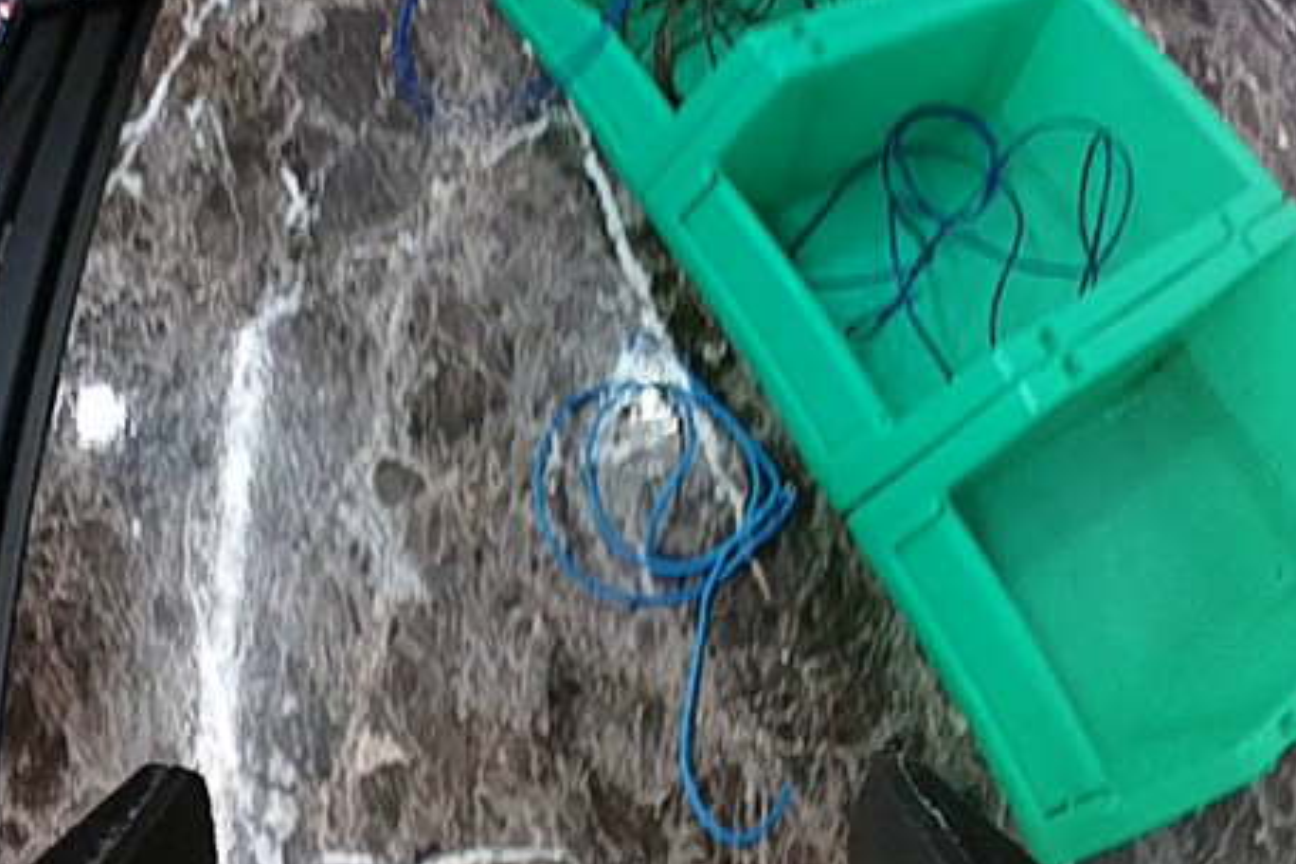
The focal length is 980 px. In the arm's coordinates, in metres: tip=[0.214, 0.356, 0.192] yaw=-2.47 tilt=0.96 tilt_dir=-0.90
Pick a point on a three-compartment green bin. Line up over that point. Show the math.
Three-compartment green bin: at (1152, 504)
Where the gripper would land: (535, 830)
Error right in the image: about 0.211 m
Error up in the image: about 0.087 m
Image right, in the arm's axes = (cos(yaw), sin(yaw)) = (cos(-2.47), sin(-2.47)) = (-0.783, -0.622)
Image up, in the arm's axes = (-sin(yaw), cos(yaw)) = (0.622, -0.783)
Move = error right * image right + error up * image up = 0.211 * (-0.783, -0.622) + 0.087 * (0.622, -0.783) = (-0.111, -0.199) m
Goal = tip + move = (0.214, 0.356) + (-0.111, -0.199) = (0.103, 0.157) m
Length of the move = sqrt((-0.111)^2 + (-0.199)^2) = 0.228 m
Lined up to begin with (within 0.02 m)? 0.228 >= 0.02, so no
